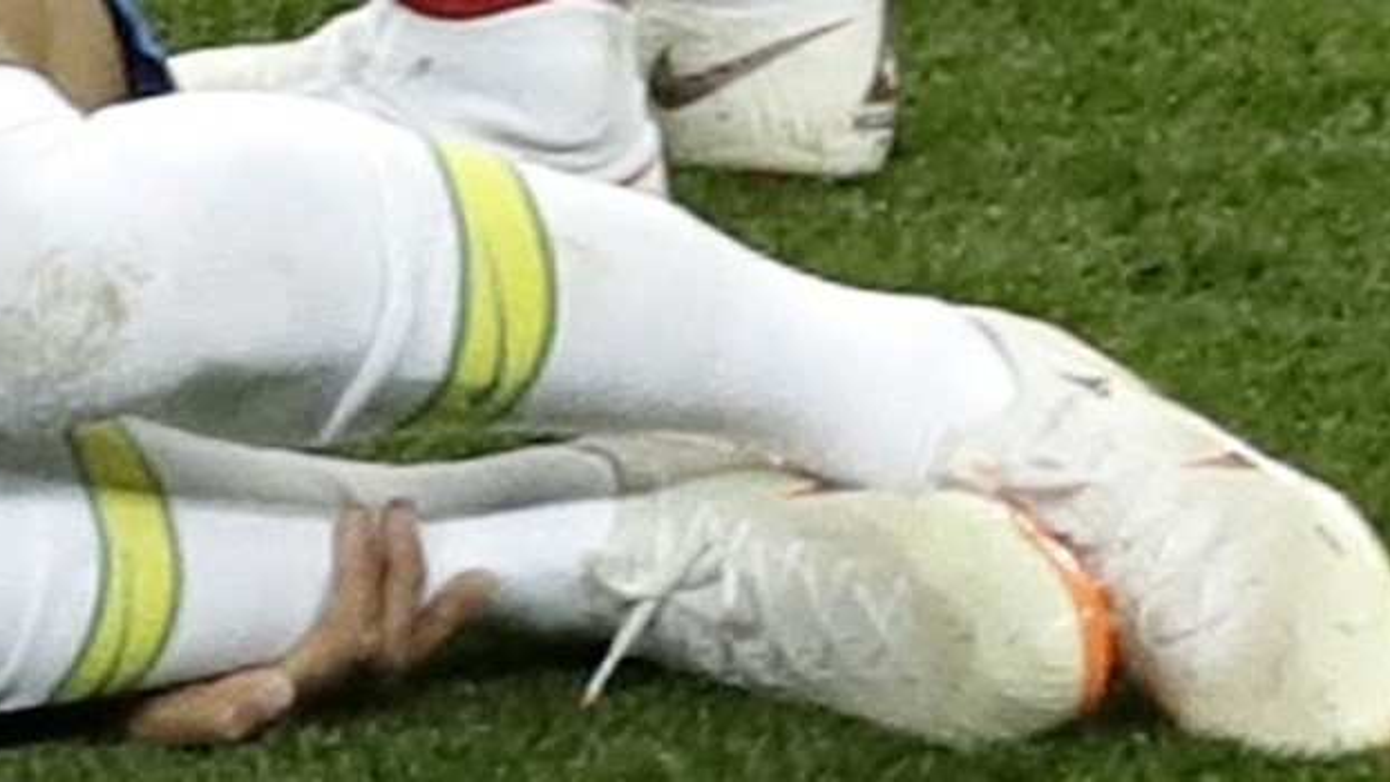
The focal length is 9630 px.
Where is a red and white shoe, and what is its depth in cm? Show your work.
Position in the image: (859, 604)
Edges: (606, 550), (1107, 653)
Span in the image = √((1107 - 606)² + (653 - 550)²) = 511 px
True span ≈ 19.4 cm
Depth = focal length × true span / span in the image = 9630 × 19.4 / 511 = 365.6 cm
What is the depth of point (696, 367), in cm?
370.3
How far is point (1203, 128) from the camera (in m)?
4.655
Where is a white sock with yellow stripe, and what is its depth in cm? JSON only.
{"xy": [331, 287], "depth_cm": 357.3}
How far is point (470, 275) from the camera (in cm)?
360.6
